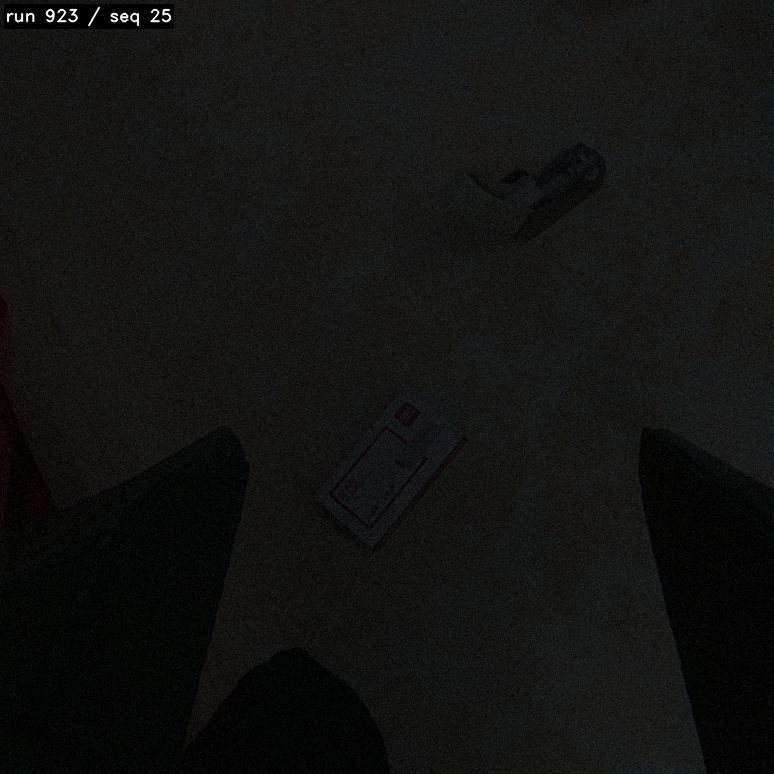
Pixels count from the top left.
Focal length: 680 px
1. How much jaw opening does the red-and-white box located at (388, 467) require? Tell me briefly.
The real width of the red-and-white box located at (388, 467) is roughly 4.0 cm.
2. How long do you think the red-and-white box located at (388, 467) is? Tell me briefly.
In real life, the red-and-white box located at (388, 467) is about 6.8 cm long.
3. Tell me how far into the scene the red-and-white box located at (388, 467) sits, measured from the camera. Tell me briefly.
In this image, the depth of the red-and-white box located at (388, 467) is roughly 31.7 cm.
